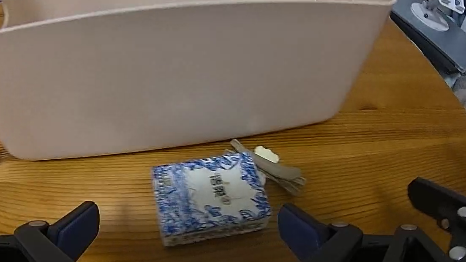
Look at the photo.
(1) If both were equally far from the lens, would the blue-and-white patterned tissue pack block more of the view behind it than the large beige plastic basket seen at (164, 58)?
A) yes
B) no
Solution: B
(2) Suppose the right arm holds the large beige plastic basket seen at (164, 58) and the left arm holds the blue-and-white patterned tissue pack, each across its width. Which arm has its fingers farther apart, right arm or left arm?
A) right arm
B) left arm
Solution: A
